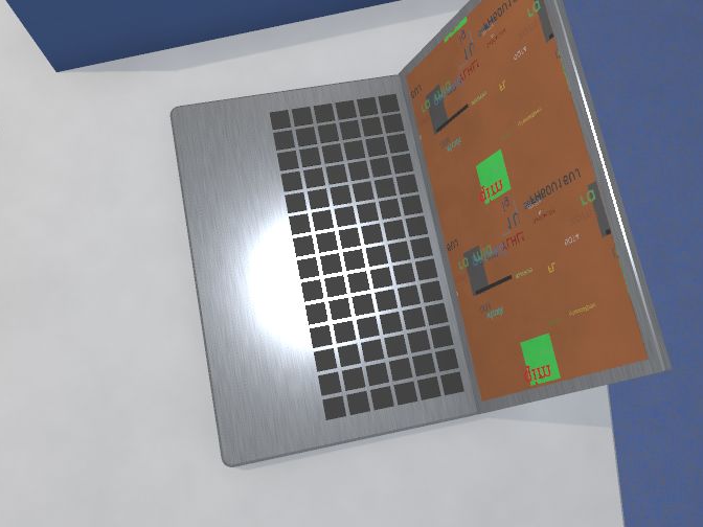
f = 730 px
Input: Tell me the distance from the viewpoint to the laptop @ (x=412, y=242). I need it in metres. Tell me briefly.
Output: Depth: 0.605 m.
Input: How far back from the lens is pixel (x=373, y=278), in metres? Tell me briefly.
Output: Its depth is about 0.596 m.
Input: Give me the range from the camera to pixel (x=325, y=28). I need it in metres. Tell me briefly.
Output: 0.667 m.
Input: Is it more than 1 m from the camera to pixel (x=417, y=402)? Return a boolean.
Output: False
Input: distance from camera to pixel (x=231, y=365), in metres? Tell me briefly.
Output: About 0.576 m.
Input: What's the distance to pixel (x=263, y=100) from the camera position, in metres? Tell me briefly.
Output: 0.634 m, roughly.
